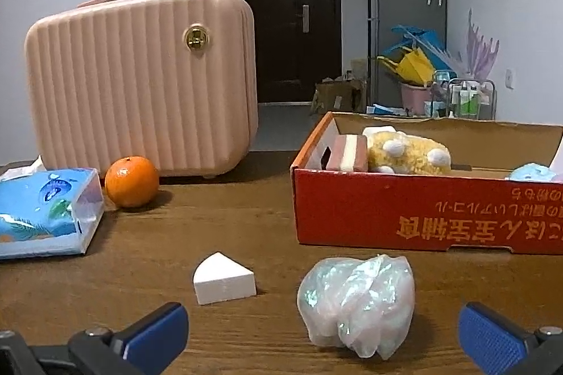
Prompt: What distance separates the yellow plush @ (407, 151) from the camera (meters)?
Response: It's roughly 0.446 meters from the lens.

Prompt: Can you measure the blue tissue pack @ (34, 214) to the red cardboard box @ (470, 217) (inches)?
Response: The distance is about 15.4 inches.

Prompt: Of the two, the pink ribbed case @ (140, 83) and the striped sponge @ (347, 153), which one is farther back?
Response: I think the pink ribbed case.

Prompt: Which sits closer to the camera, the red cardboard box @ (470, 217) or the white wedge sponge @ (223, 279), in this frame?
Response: The white wedge sponge is in front.

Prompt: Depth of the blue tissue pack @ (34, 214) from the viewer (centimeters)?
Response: The depth is 33.0 centimeters.

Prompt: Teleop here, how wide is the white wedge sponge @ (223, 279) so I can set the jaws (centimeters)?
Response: I'd say 4.4 centimeters.

